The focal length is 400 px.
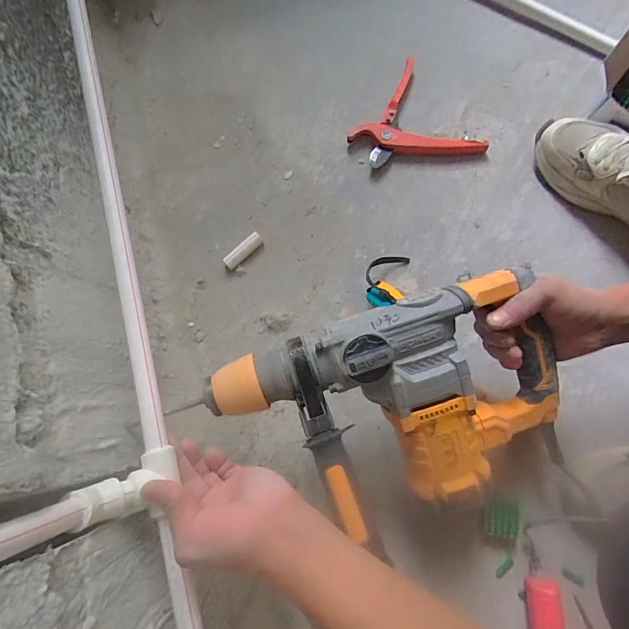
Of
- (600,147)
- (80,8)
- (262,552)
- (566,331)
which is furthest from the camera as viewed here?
(600,147)

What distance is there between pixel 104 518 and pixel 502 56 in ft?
2.74

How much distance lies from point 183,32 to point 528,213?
0.68 metres

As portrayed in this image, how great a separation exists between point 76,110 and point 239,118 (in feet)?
0.78

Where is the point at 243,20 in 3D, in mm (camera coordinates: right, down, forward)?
(-133, -553, 752)

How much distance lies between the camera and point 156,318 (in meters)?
0.56

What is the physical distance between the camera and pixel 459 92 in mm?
660

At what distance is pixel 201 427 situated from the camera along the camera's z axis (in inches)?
20.78

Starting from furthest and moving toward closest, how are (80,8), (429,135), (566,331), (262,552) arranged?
(429,135) → (80,8) → (566,331) → (262,552)

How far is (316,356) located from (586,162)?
481mm

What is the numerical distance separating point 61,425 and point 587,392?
0.63 metres

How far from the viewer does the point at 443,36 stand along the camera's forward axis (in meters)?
0.69

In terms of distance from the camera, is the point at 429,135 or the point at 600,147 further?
the point at 429,135

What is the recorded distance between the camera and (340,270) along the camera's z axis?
604 mm

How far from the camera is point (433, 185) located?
0.62 m

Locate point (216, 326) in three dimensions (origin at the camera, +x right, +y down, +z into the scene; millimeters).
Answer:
(-145, 17, 590)

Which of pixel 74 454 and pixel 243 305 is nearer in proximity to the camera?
pixel 74 454

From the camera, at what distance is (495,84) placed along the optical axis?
25.71 inches

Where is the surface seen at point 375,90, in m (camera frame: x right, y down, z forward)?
(0.104, -0.382, 0.681)

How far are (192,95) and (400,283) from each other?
1.587 feet

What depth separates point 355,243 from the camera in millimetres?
611

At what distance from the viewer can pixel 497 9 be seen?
26.49 inches
